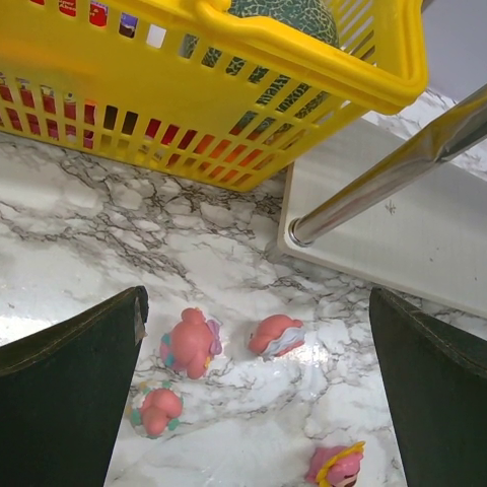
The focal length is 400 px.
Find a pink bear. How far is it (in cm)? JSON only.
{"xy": [188, 349], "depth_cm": 32.7}
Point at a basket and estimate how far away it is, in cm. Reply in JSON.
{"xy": [95, 78], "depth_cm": 26.8}
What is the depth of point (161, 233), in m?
0.402
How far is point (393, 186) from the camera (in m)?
0.283
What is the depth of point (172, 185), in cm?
42.2
